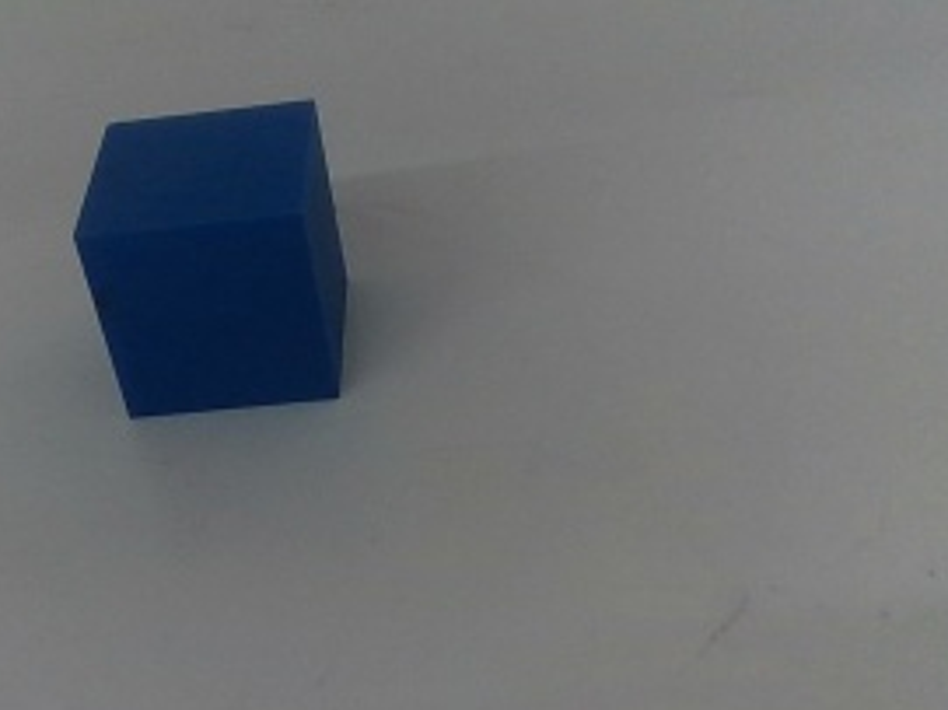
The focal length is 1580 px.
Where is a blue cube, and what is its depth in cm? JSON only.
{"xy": [211, 225], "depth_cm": 33.2}
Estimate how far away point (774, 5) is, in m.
0.477
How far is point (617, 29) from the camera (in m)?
0.483
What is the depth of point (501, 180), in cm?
42.4
